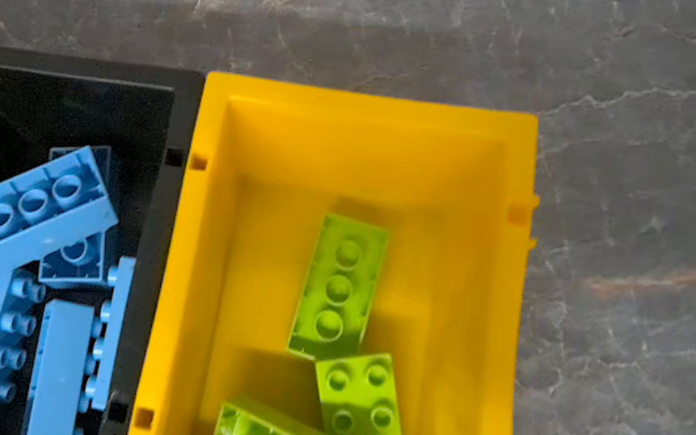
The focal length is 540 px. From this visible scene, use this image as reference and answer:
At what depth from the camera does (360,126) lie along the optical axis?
21.1 centimetres

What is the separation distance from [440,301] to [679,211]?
0.117m

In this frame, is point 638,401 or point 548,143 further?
point 548,143

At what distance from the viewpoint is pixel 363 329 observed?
25.0 centimetres

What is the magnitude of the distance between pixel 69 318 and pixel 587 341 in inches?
9.15

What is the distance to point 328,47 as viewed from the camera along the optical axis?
1.001ft

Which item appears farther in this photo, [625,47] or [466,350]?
[625,47]

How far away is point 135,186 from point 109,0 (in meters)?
0.113

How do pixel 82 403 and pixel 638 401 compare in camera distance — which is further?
pixel 638 401

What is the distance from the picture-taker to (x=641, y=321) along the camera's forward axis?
281 mm

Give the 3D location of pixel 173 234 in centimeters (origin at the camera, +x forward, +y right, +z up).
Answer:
(19.0, -6.5, -0.6)

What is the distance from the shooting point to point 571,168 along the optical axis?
29.9cm

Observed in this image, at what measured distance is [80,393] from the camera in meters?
0.213

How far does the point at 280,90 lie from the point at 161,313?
0.292 ft

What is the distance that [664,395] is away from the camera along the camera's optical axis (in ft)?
0.896

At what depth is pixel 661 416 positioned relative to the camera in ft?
0.887

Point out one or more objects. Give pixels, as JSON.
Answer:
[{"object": "yellow container", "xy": [470, 276]}]

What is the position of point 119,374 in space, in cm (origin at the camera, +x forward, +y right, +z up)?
(17.2, -7.9, -5.1)
